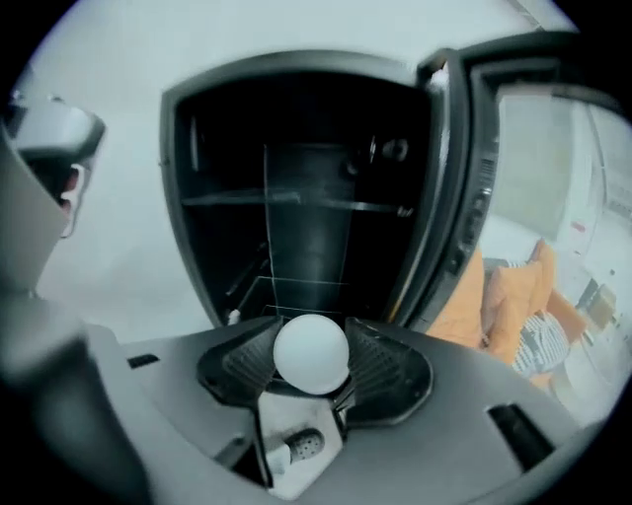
> need distance point 431,161 to point 296,242
(in centimeters)
38
> Give me the difference in range between point 208,190 and point 431,161, the first being farther. (in centimeters)
9
> Distance from point 237,302 to point 430,279? (in centimeters)
39
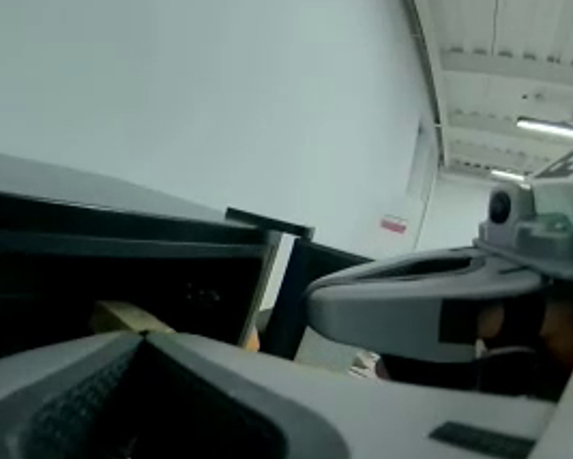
> need distance point 385,256 to point 159,43
(in centimeters)
228
> Give me the difference in range between point 325,142 and point 415,348, the first being farther. (in centimeters)
125
> Distance from point 325,142 to point 415,348? (in centimeters)
132
